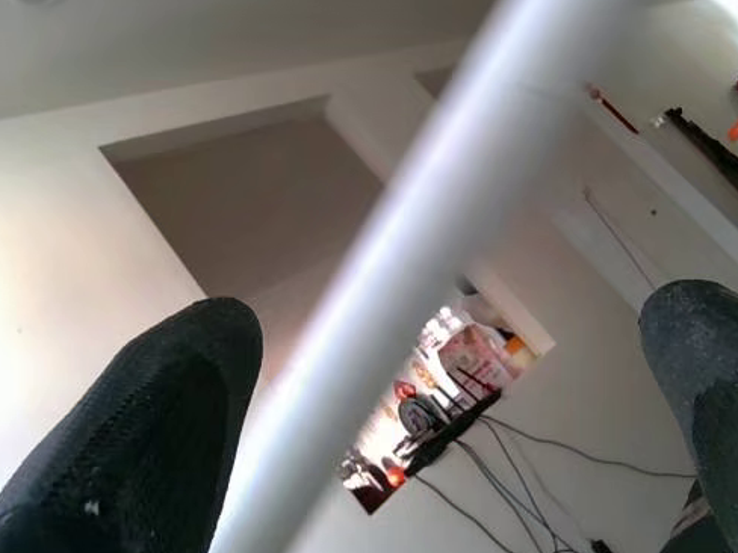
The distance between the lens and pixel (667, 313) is 9.0 centimetres.
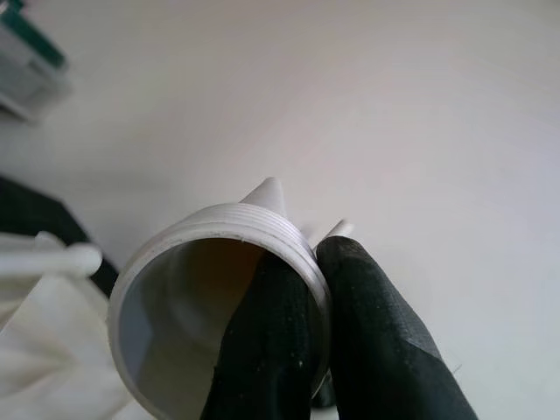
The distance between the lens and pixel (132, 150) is 88.3 centimetres.
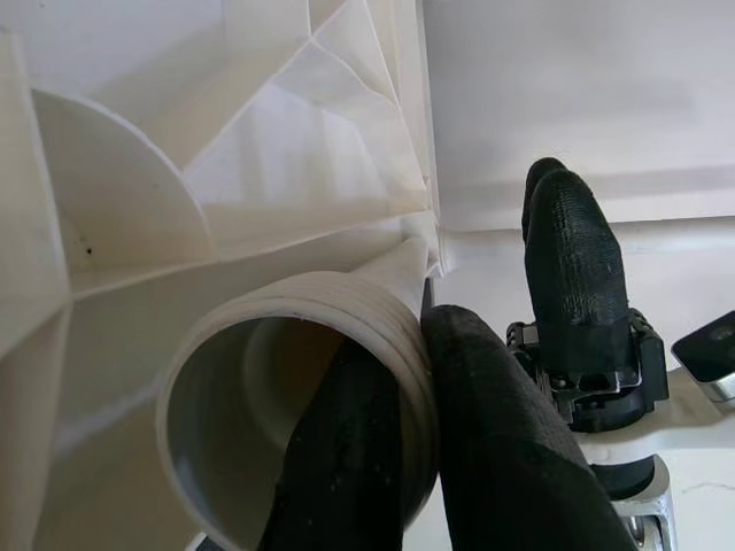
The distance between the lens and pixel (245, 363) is 9.9 centimetres.
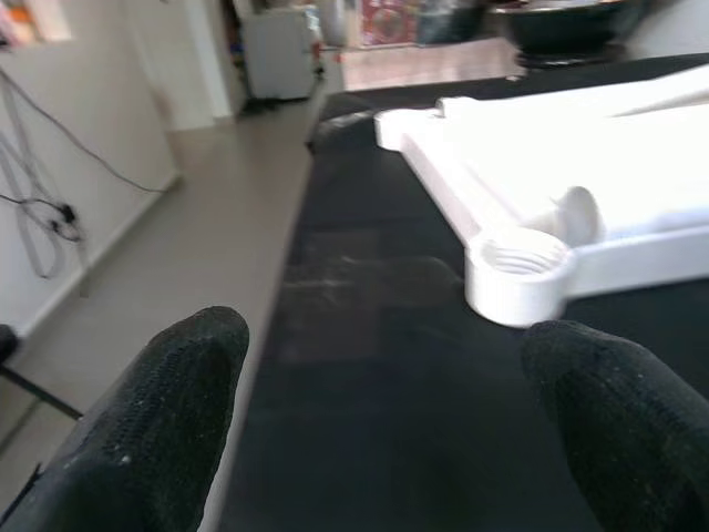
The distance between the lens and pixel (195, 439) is 7.4 centimetres.
